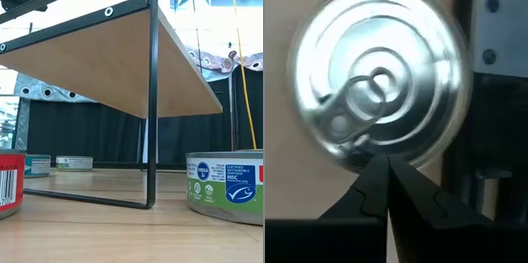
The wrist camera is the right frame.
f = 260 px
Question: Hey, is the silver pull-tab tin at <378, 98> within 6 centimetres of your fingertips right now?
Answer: yep

